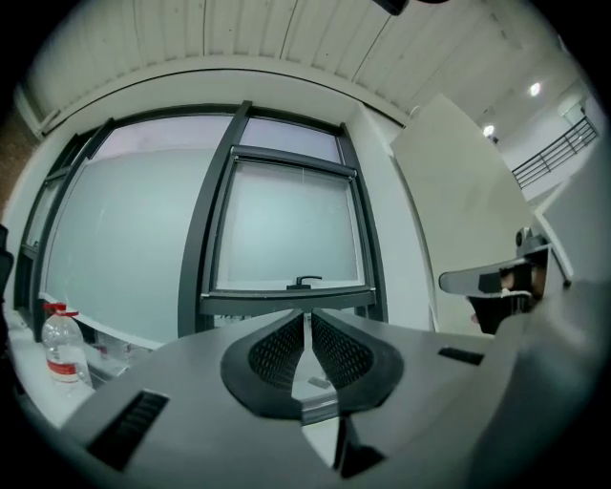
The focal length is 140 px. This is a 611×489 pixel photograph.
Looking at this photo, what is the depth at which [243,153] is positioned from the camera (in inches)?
28.55

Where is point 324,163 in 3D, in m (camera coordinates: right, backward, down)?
(0.122, -0.887, -0.529)

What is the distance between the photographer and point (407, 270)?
59.4cm

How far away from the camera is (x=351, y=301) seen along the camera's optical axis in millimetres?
680

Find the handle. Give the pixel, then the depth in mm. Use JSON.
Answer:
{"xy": [298, 286], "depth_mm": 653}

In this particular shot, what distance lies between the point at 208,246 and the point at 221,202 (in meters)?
0.222

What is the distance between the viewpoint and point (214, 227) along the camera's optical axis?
575mm

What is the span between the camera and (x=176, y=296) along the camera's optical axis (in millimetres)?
494

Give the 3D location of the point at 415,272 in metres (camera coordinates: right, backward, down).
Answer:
(0.491, -0.546, 0.134)

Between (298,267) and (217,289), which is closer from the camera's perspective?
(217,289)

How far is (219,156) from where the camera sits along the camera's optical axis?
654 mm

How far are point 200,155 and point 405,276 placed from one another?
1389 mm

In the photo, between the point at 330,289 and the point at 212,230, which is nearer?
the point at 212,230

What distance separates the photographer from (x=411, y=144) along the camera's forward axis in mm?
551

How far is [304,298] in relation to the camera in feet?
2.022

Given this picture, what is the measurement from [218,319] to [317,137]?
62.85 inches

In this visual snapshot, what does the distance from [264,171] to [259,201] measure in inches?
9.09

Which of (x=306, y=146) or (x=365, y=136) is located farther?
(x=306, y=146)
